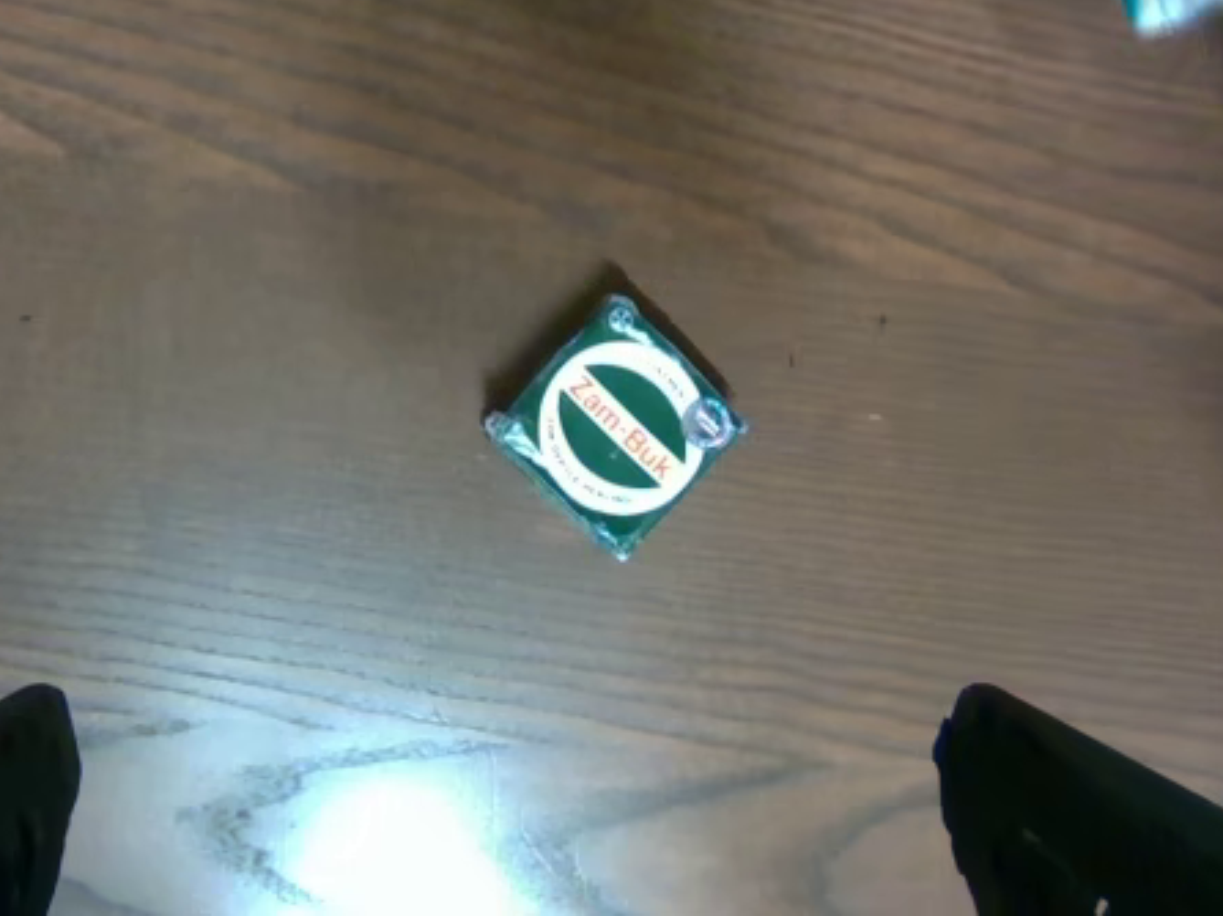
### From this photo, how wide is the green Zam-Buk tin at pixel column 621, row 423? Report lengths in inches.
2.4 inches

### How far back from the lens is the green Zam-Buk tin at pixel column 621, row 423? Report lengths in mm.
291 millimetres

